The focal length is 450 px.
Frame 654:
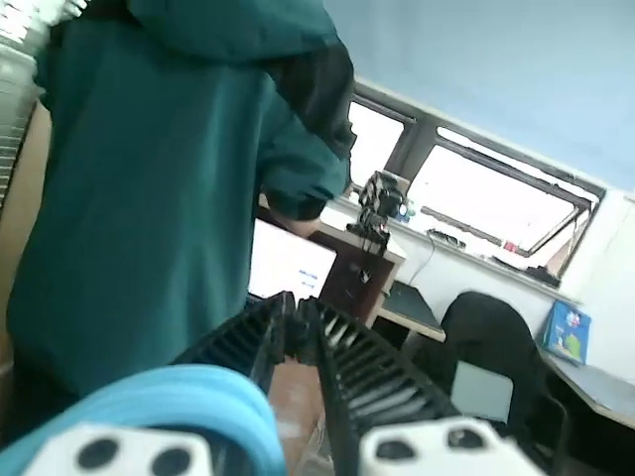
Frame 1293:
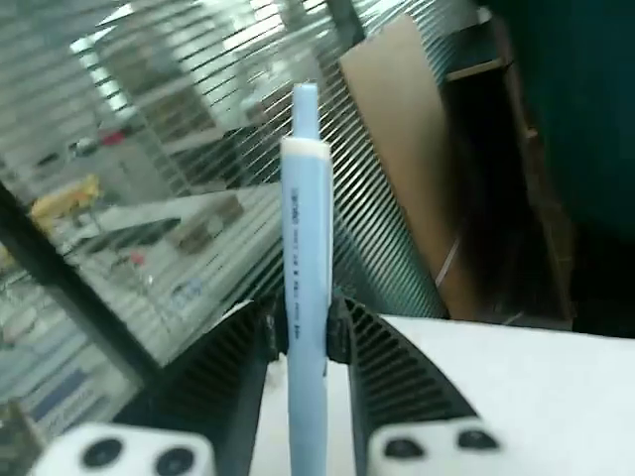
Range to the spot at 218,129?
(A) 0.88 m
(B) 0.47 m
A
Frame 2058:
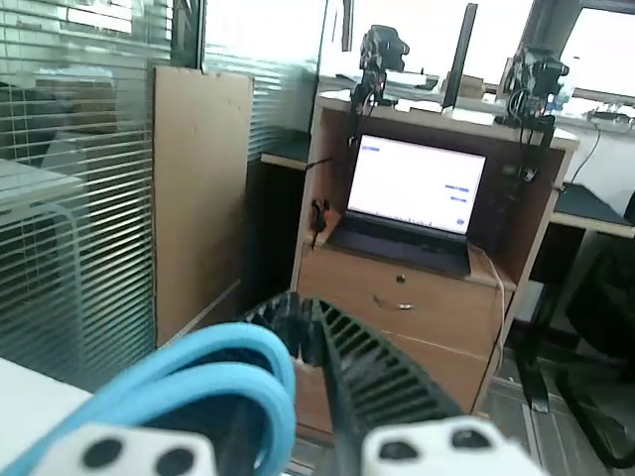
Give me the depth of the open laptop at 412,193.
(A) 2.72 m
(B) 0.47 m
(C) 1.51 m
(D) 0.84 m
C
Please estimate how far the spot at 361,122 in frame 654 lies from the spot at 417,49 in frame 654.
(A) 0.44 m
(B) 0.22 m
A
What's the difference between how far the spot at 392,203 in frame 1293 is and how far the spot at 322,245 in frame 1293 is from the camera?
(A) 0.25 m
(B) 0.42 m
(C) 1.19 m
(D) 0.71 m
C
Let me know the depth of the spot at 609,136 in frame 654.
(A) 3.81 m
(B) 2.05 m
B
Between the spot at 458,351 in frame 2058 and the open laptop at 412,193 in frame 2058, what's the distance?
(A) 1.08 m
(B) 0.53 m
B
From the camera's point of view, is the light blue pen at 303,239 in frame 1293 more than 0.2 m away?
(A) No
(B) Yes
A
